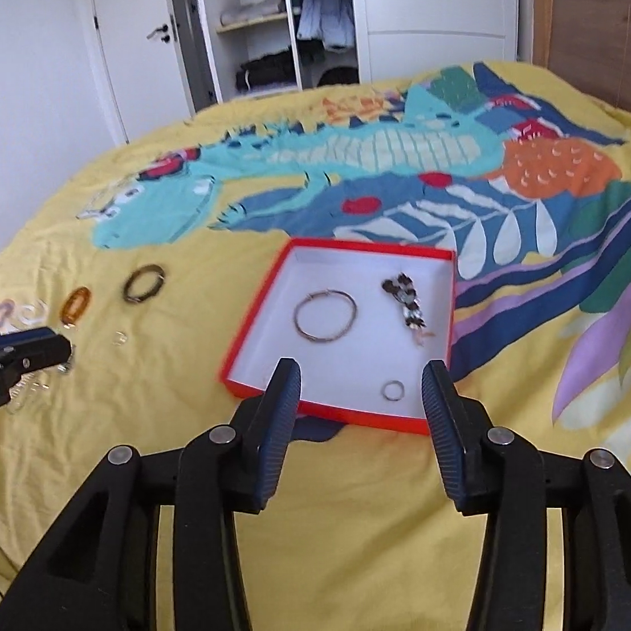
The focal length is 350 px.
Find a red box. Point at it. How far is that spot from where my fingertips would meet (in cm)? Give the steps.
Where the fingertips would meet: pixel (364, 376), depth ≈ 12.9 cm
Red box: pixel (353, 415), depth ≈ 27.9 cm
Ahead = object depth - fingertip depth = 27.9 - 12.9 = 15.0 cm
Right of the fingertips ≈ -0.7 cm
Down from the fingertips ≈ 7.7 cm
Distance = sqrt(ahead^2 + right^2 + down^2) = sqrt(15.0^2 + (-0.7)^2 + 7.7^2) = 16.9 cm
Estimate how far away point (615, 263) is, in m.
0.343
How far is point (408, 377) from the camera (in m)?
0.327
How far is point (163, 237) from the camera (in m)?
0.546
